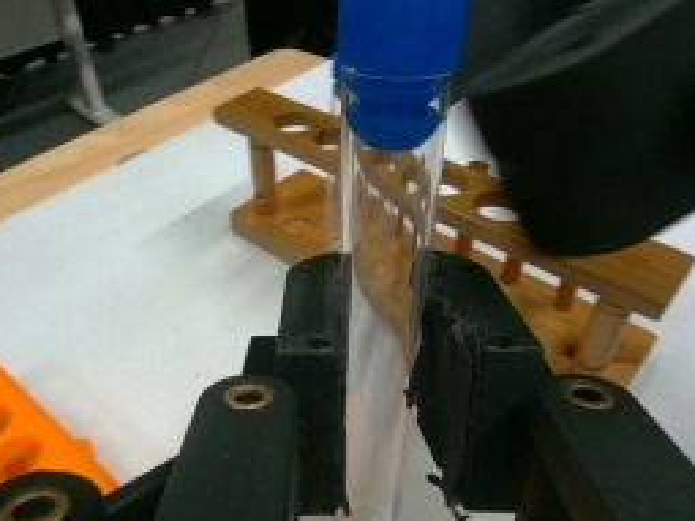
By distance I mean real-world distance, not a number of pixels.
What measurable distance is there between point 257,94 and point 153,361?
6.27 inches

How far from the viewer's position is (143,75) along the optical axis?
2056 millimetres

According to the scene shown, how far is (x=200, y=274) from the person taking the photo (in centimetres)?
35.0

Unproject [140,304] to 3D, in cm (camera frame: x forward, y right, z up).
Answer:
(33.0, -11.7, -2.5)

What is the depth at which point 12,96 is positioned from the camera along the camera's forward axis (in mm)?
1936

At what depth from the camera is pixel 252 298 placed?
1.096ft

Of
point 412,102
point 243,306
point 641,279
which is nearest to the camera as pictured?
point 412,102

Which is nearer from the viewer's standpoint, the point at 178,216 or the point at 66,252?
the point at 66,252

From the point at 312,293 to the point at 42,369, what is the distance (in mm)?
260

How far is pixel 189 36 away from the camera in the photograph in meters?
2.324

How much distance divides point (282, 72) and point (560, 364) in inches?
17.22

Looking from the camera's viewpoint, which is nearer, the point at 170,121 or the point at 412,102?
the point at 412,102

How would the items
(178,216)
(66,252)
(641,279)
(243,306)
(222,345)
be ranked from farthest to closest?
(178,216)
(66,252)
(243,306)
(222,345)
(641,279)

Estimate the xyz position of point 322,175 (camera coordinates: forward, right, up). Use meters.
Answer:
(0.427, -0.018, 0.060)

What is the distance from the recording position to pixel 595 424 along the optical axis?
0.066 meters

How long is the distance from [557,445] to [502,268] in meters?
0.272

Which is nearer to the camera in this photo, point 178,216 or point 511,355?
point 511,355

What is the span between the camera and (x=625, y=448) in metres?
0.063

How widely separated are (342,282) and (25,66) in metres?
2.354

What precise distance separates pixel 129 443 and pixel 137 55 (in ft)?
7.197

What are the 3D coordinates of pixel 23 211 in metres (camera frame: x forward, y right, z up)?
(0.397, -0.222, 0.033)

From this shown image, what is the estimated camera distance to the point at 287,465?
0.059 metres

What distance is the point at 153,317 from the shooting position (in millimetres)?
323
